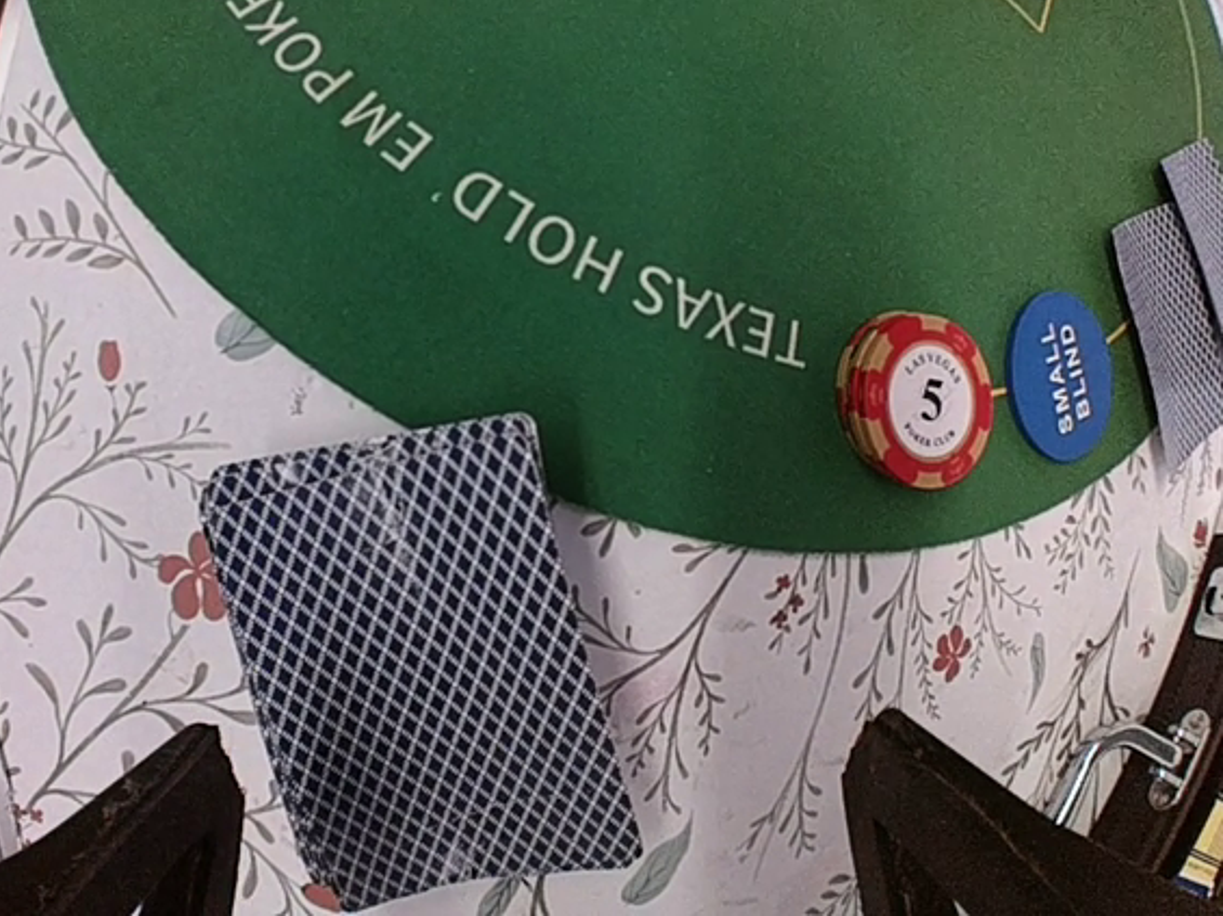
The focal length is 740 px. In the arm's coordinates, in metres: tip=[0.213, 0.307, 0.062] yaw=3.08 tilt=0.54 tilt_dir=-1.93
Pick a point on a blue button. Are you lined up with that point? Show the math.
Blue button: at (1057, 354)
Where the gripper would land: (512, 701)
Gap right in the image ≈ 0.157 m
Gap up in the image ≈ 0.067 m
Image right, in the arm's axes = (cos(yaw), sin(yaw)) = (cos(3.08), sin(3.08)) = (-0.998, 0.062)
Image up, in the arm's axes = (-sin(yaw), cos(yaw)) = (-0.062, -0.998)
Move = gap right × image right + gap up × image up = 0.157 × (-0.998, 0.062) + 0.067 × (-0.062, -0.998) = (-0.161, -0.057) m
Target = tip + move = (0.213, 0.307) + (-0.161, -0.057) = (0.052, 0.250) m
Distance to move = √((-0.161)² + (-0.057)²) = 0.171 m
Lined up (within 0.02 m)? 0.171 ≥ 0.02, so no
